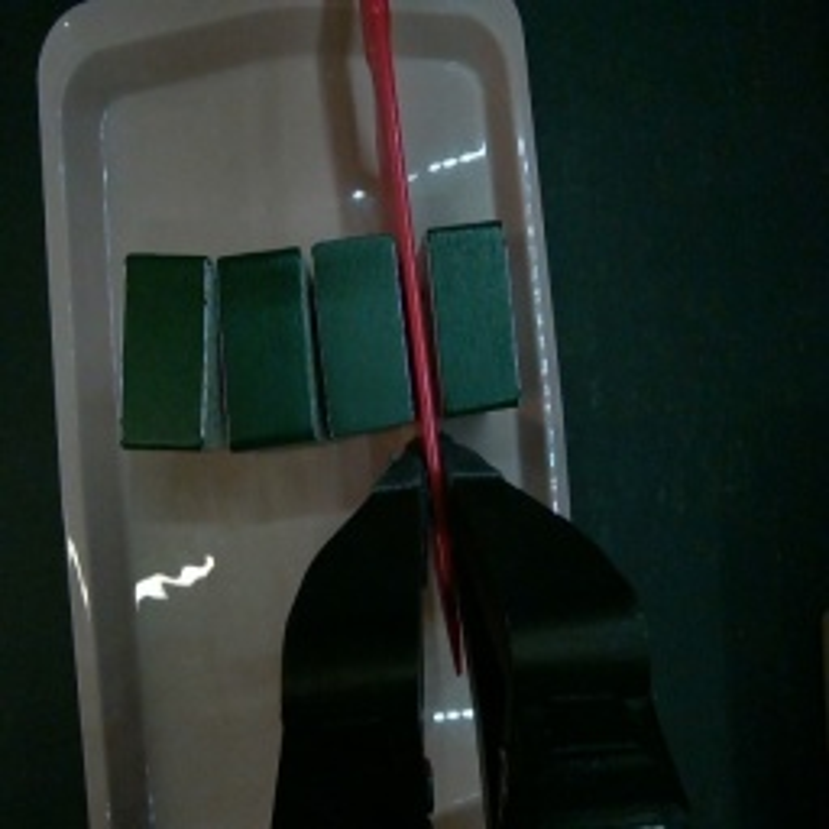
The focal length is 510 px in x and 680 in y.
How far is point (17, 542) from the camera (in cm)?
14.9
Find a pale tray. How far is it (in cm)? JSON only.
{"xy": [195, 616], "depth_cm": 15.2}
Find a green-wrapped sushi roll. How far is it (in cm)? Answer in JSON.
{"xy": [351, 341], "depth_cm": 12.4}
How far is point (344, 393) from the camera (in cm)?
12.4
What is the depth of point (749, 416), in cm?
17.3
